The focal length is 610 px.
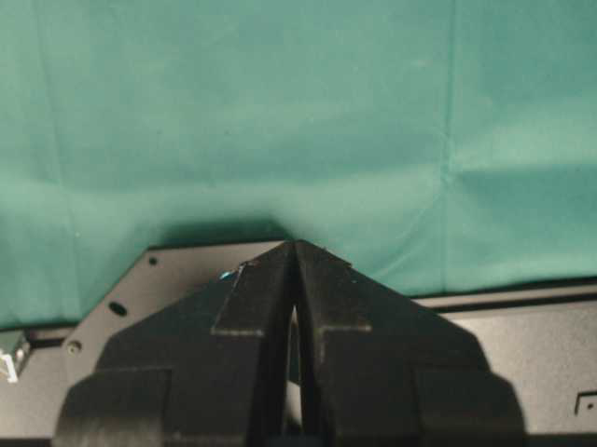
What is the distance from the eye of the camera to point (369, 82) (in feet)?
1.176

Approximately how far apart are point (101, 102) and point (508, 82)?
0.242 m

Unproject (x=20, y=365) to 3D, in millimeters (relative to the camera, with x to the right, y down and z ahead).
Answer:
(-170, 83, 376)

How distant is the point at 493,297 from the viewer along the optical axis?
1.370 ft

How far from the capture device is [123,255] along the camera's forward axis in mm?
381

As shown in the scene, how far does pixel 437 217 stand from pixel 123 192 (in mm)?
198

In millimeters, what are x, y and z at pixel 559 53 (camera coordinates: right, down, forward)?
(159, -108, 364)

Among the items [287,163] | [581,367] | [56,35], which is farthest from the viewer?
[581,367]

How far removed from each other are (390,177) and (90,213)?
7.33 inches

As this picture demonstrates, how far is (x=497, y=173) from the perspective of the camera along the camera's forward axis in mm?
388

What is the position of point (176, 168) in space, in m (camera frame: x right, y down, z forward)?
(-0.071, -0.039, 0.365)

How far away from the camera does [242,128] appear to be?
0.361 m

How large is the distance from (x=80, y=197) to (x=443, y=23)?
0.238 m

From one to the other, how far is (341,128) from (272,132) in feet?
0.137

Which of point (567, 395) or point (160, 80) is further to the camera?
point (567, 395)

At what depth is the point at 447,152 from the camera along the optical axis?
379 millimetres

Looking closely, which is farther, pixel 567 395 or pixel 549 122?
pixel 567 395

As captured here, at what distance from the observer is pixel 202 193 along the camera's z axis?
1.221 ft

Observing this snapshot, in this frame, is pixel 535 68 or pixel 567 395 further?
pixel 567 395

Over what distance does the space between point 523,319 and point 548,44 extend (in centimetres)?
18.7

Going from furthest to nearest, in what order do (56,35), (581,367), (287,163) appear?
(581,367) → (287,163) → (56,35)

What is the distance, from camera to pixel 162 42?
0.338m

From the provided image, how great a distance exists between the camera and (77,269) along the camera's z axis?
38.2 centimetres
